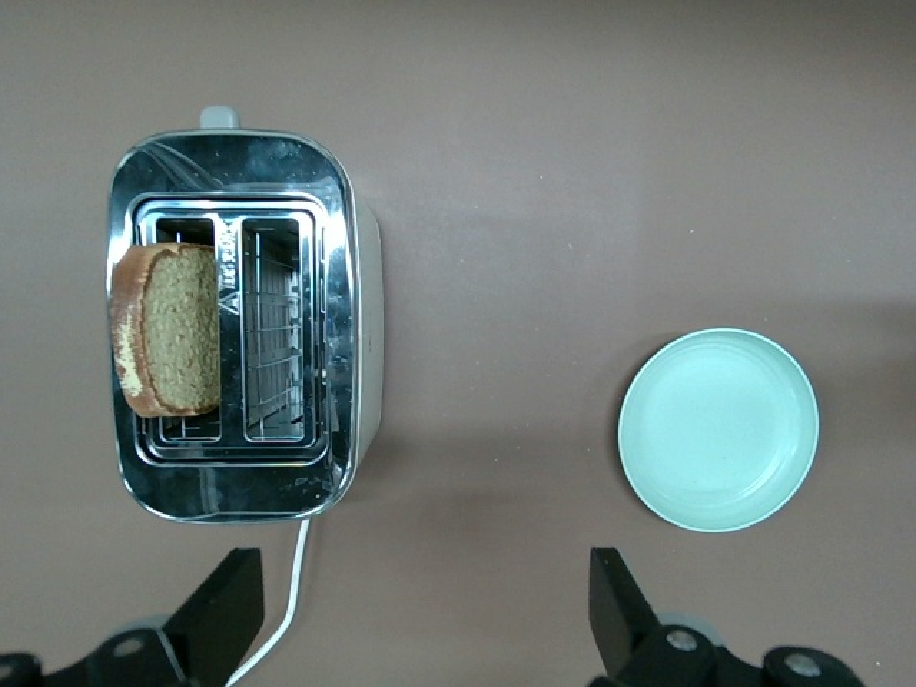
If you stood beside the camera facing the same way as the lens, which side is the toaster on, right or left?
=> left
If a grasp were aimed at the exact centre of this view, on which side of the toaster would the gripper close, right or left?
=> right
